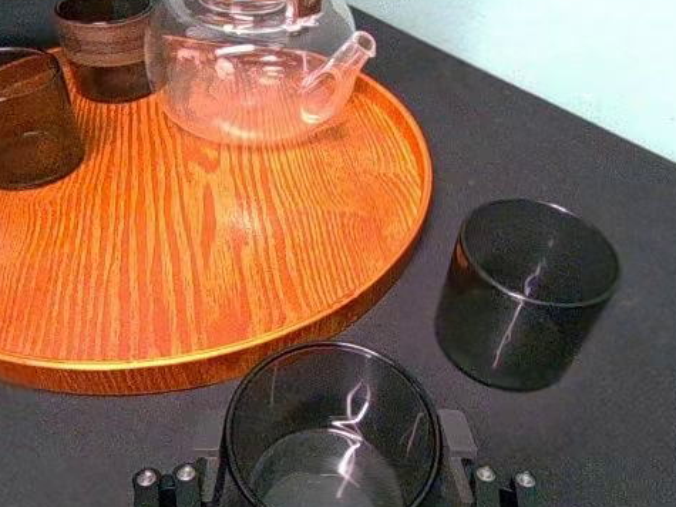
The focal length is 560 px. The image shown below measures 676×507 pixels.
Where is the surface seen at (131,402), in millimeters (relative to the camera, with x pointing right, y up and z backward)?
(-87, -63, -232)

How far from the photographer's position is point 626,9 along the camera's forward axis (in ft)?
1.278

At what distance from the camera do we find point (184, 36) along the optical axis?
1.101ft

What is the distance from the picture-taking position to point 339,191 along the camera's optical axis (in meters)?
0.343

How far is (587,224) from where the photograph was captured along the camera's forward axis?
0.831ft

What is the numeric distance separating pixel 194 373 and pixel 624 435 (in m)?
0.183

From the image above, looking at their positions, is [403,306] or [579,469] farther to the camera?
[403,306]

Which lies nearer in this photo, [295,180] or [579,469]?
[579,469]

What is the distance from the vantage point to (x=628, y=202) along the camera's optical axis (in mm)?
357

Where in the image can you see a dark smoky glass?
(330, 442)

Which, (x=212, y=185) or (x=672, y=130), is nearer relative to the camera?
(x=212, y=185)

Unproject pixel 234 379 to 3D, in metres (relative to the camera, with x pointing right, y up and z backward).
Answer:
(-0.046, -0.055, -0.244)

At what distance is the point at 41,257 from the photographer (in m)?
0.286

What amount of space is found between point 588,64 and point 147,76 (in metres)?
0.325

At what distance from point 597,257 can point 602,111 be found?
231mm

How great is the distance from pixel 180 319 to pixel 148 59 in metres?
0.190

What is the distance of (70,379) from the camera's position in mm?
224

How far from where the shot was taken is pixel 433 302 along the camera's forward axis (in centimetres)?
28.8
